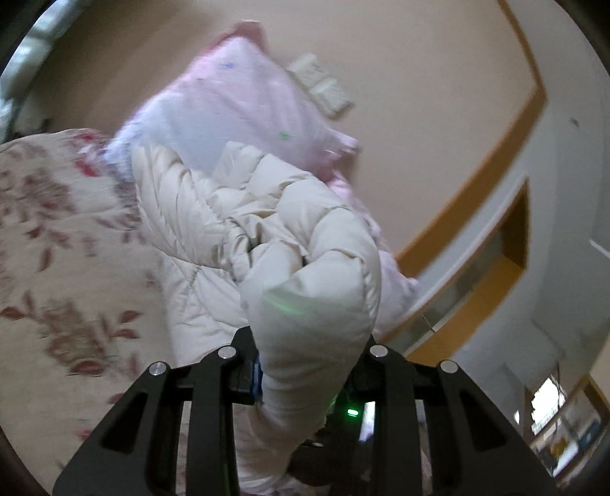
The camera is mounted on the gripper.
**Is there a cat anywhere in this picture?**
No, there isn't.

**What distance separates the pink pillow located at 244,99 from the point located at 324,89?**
The vector from the pink pillow located at 244,99 to the point located at 324,89 has a length of 22.2 cm.

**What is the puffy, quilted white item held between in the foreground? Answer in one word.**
Jaws

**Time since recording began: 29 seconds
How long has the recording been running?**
29 seconds

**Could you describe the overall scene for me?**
A tilted indoor view shows a black gripper holding a puffy white quilted item. Behind it are a pale cloth with reddish floral patterns and a pink and pale lavender pillow near a beige panel with an orange-brown border. White walls and a bright opening appear off to the right.

